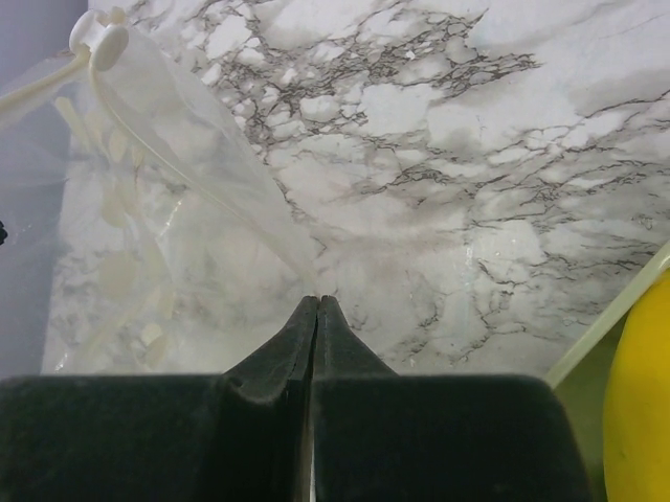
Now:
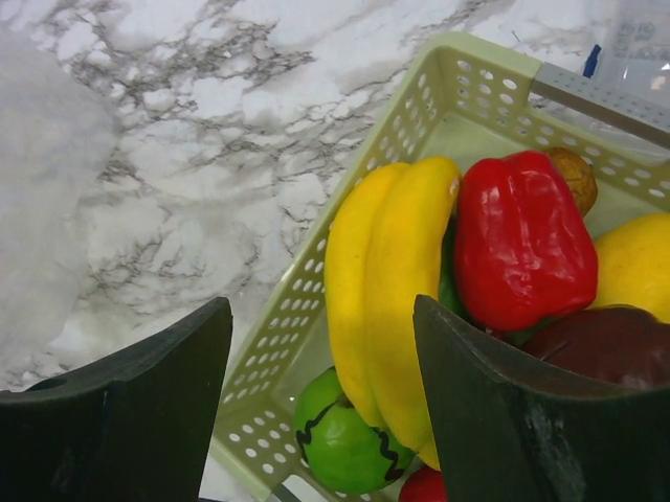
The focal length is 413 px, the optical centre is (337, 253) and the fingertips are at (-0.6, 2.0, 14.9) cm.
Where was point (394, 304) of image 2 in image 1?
out of view
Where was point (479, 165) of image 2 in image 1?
out of view
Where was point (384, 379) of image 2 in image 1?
out of view
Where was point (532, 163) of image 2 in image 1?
out of view
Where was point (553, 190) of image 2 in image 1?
out of view
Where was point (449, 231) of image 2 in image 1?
out of view
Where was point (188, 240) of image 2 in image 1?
[347, 283]
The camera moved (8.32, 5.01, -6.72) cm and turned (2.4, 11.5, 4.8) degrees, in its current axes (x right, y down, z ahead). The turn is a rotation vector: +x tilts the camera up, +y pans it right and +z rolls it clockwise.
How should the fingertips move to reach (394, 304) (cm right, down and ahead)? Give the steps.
Same point in image 1: out of view, so can't triangulate
Depth by eye ~ 18.7 cm
Right of the camera = (x - centre x) * depth / focal length = (394 - 337) * 18.7 / 413 = 2.6 cm
Down from the camera = (y - centre y) * depth / focal length = (304 - 253) * 18.7 / 413 = 2.3 cm
From the fingertips = (right, down, depth) - fingertips = (2.6, 2.3, 18.7) - (-0.6, 2.0, 14.9) = (3.2, 0.3, 3.8) cm
If I closed now, would that point be between the fingertips? no
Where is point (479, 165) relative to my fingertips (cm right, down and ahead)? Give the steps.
Same point in image 1: out of view, so can't triangulate
Depth by eye ~ 21.2 cm
Right of the camera = (x - centre x) * depth / focal length = (479 - 337) * 21.2 / 413 = 7.3 cm
Down from the camera = (y - centre y) * depth / focal length = (165 - 253) * 21.2 / 413 = -4.5 cm
From the fingertips = (right, down, depth) - fingertips = (7.3, -4.5, 21.2) - (-0.6, 2.0, 14.9) = (7.9, -6.5, 6.3) cm
If I closed now, would that point be between the fingertips? no
